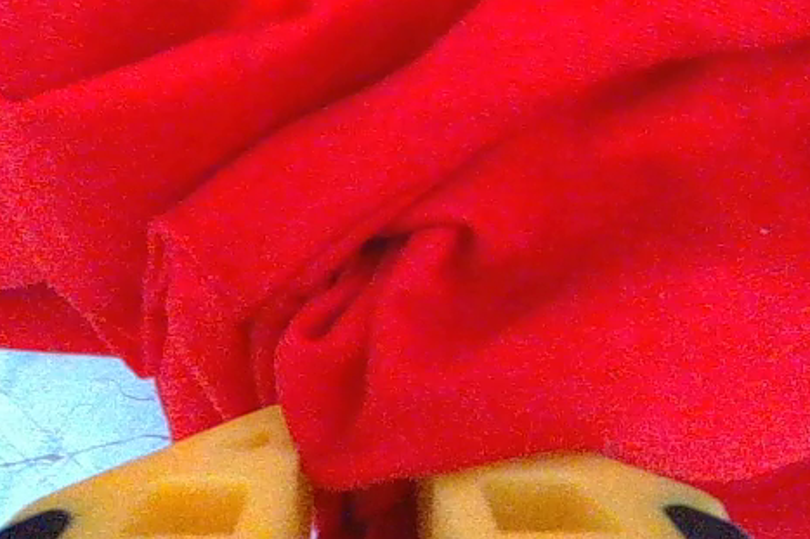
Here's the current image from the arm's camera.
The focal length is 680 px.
For the fingertips to meet the t-shirt at (509,111), what sideways, vertical and forward/back shift is required?
Answer: right 1.8cm, then up 4.3cm, then forward 1.2cm
